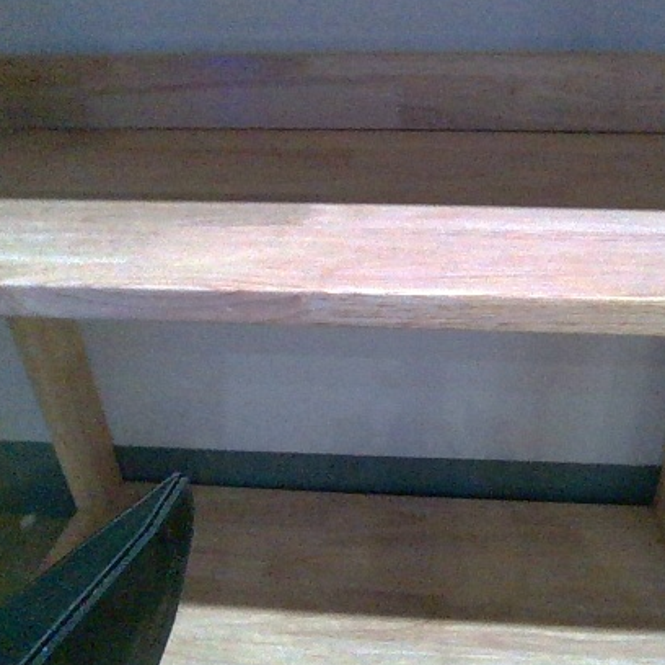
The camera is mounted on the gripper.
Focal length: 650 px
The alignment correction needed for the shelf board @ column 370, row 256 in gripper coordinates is 0.9 inches left and 1.8 inches down.
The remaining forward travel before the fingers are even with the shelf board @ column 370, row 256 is 8.6 inches.
